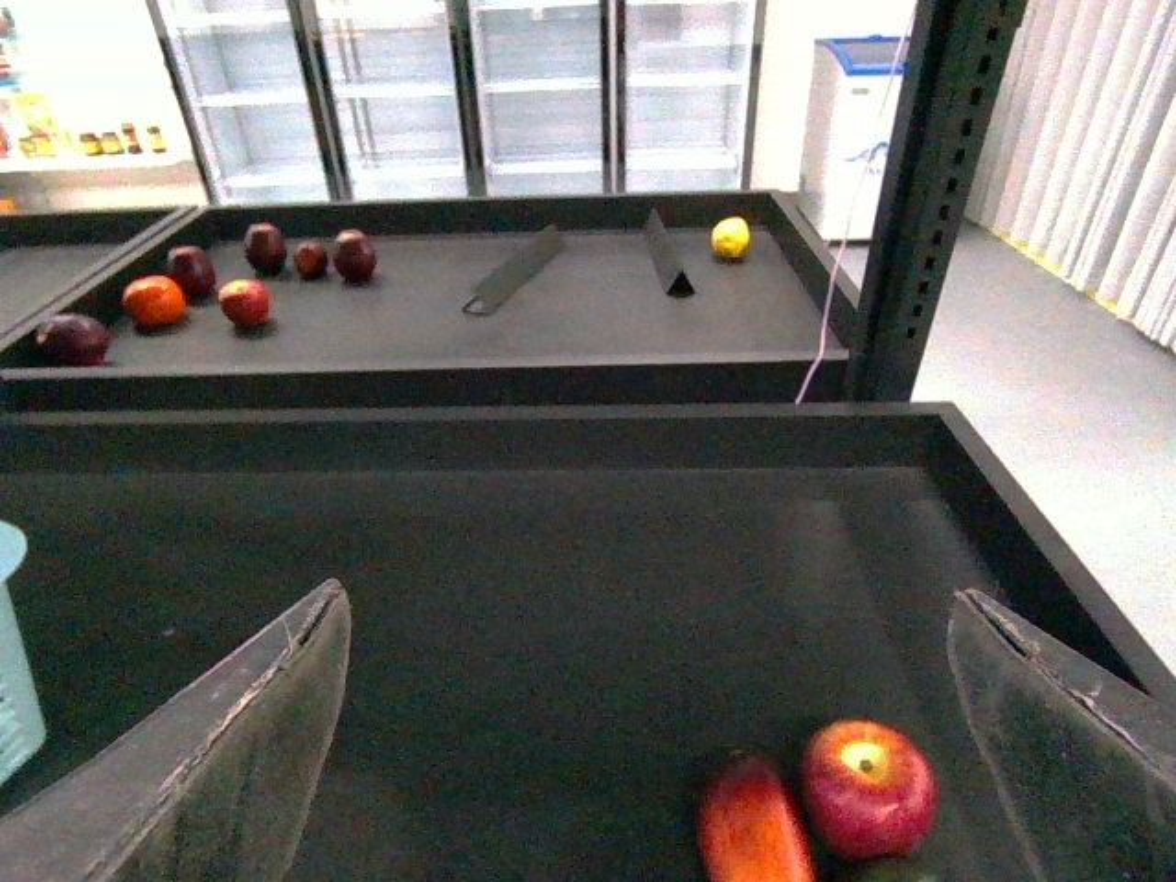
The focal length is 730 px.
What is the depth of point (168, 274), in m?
1.19
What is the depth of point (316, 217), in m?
1.44
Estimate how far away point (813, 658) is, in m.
0.58
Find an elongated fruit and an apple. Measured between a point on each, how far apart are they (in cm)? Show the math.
Elongated fruit: at (754, 833), depth: about 42.2 cm
Apple: at (864, 789), depth: about 43.2 cm
Gap in the image plane: about 7.1 cm
Depth gap = 43.2 - 42.2 = 1.0 cm
Distance = sqrt(gap in the image plane^2 + depth gap^2) = sqrt(7.1^2 + 1.0^2) = 7.2 cm
